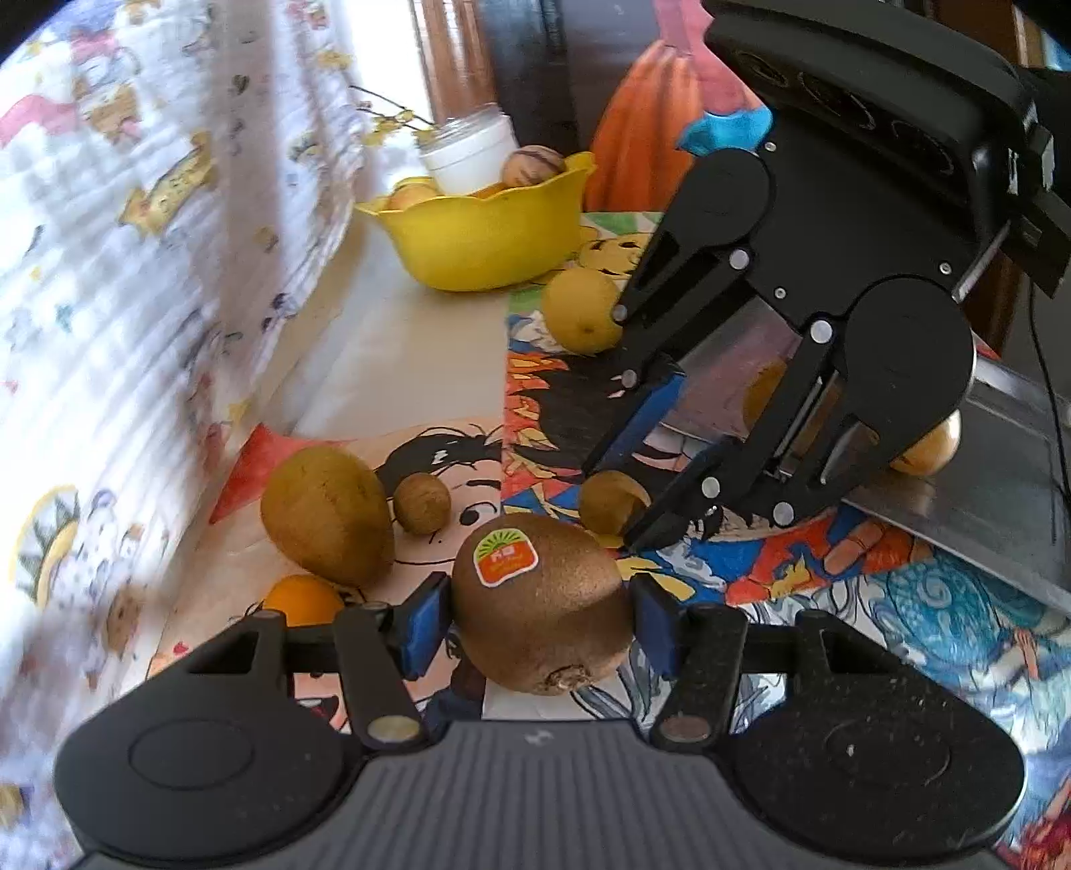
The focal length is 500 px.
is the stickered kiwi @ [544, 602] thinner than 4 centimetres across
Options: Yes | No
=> No
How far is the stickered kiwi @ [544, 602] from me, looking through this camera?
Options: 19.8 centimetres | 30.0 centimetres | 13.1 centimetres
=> 13.1 centimetres
